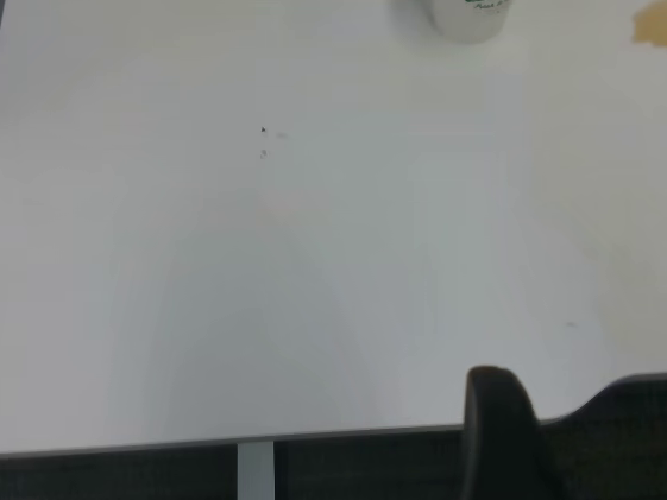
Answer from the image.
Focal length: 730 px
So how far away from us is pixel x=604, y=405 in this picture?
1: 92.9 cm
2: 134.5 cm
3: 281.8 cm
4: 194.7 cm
2
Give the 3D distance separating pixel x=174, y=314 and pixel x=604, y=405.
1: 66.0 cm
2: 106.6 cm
2
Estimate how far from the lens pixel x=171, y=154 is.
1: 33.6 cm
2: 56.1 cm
2
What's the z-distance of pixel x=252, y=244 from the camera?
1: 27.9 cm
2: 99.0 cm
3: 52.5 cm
3
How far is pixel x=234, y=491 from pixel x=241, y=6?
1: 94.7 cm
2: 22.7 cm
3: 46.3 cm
1
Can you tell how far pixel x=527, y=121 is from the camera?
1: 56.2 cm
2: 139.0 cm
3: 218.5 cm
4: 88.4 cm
1
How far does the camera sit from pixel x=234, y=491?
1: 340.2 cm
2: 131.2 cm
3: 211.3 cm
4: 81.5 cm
2
